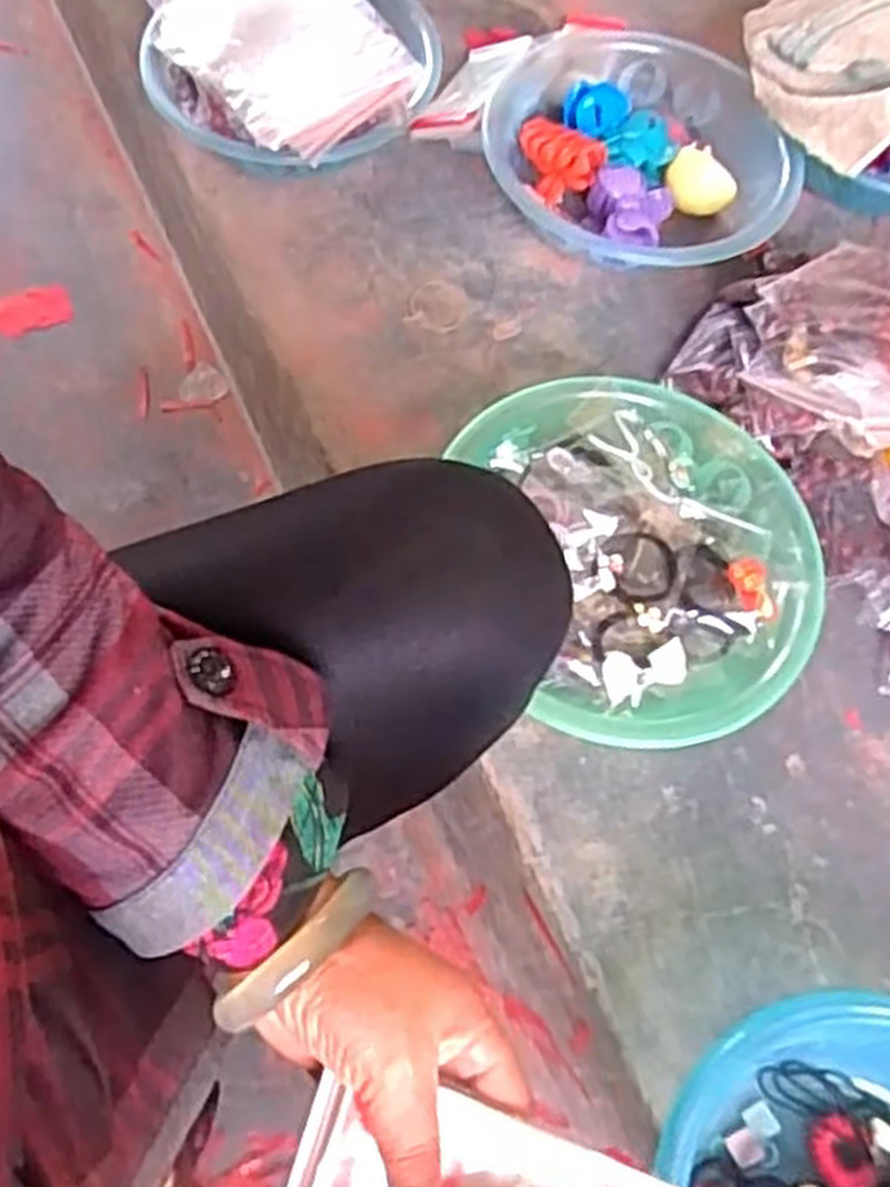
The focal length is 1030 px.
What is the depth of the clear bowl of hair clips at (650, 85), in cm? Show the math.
Edge pixels: (482, 153), (799, 153)
Physical size ~ 25.1 cm
Apparent size = 799 - 482 = 317 px
Depth = focal length * physical size / apparent size = 1030 * 25.1 / 317 = 81.6 cm
